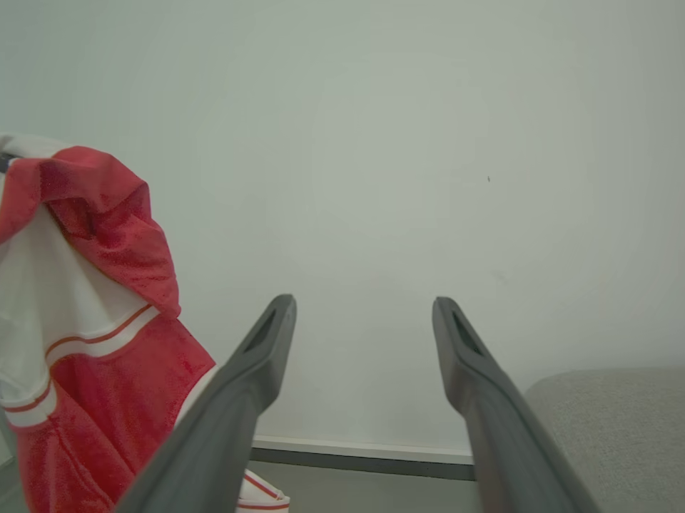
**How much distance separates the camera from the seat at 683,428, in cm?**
28.9 cm

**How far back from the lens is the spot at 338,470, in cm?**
73.3 cm

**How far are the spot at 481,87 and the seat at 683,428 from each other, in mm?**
492 mm

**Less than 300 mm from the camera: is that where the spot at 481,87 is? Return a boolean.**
false

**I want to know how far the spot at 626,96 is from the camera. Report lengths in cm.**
46.7 cm

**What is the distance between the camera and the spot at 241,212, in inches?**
26.1 in

